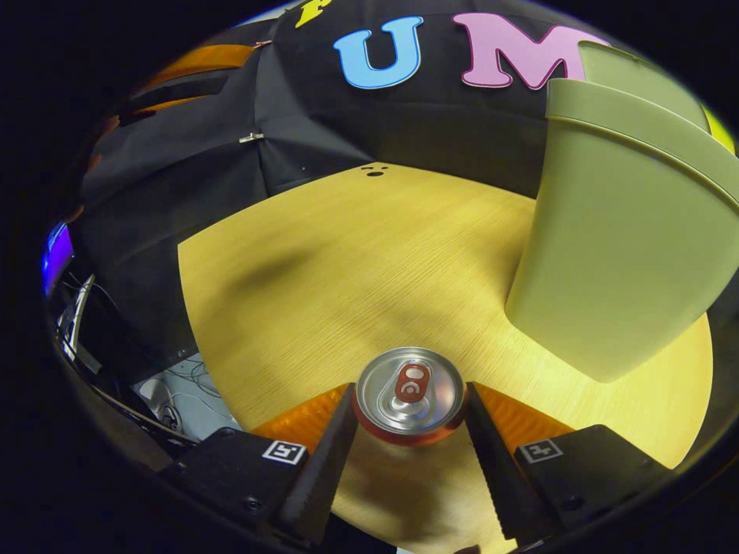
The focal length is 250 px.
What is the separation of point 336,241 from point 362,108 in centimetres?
58.5

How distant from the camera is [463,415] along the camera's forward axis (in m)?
0.10

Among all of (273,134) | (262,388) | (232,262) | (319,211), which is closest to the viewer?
(262,388)

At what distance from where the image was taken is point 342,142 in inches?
31.22

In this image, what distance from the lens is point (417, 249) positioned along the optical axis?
0.36m

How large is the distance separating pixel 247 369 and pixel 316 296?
0.444ft

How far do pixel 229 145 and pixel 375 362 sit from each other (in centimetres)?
97.5

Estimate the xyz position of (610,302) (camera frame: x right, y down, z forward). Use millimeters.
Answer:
(196, 23, 129)

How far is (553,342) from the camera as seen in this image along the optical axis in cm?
19.4

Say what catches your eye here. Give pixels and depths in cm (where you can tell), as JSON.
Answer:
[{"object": "wooden table", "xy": [348, 254], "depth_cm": 37.4}, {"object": "pop can", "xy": [409, 394], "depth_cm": 11.0}, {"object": "pale green bin", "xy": [625, 231]}]

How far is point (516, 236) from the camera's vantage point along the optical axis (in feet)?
1.21

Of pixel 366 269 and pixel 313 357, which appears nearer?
pixel 313 357

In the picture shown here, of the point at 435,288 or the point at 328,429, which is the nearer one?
the point at 328,429

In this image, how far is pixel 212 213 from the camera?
0.82m

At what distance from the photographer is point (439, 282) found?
1.005 feet

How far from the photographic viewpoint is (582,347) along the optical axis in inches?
6.48

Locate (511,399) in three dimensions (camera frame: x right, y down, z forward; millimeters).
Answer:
(73, 76, 101)

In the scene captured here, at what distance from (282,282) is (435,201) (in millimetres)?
363
